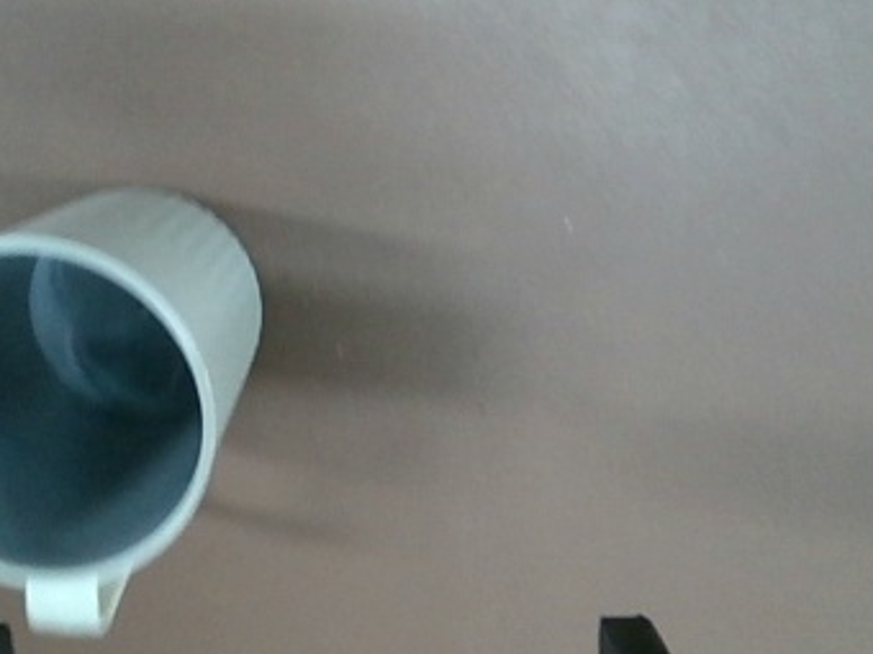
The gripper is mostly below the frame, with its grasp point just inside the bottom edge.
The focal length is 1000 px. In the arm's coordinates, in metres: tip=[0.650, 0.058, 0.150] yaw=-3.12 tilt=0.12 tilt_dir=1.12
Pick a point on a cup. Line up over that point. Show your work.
Cup: pixel (52, 373)
Spot straight below the gripper: (362, 356)
Error right in the picture ≈ -0.095 m
Error up in the picture ≈ -0.001 m
Picture right, in the arm's axes = (cos(yaw), sin(yaw)) = (cos(-3.12), sin(-3.12)) = (-1.000, -0.022)
Picture up, in the arm's axes = (-sin(yaw), cos(yaw)) = (0.022, -1.000)
Move = error right × picture right + error up × picture up = -0.095 × (-1.000, -0.022) + (-0.001) × (0.022, -1.000) = (0.095, 0.003) m
Target = tip + move = (0.650, 0.058) + (0.095, 0.003) = (0.745, 0.061) m
Length of the move = √(0.095² + 0.003²) = 0.095 m
Already lined up (within 0.02 m)? 0.095 ≥ 0.02, so no
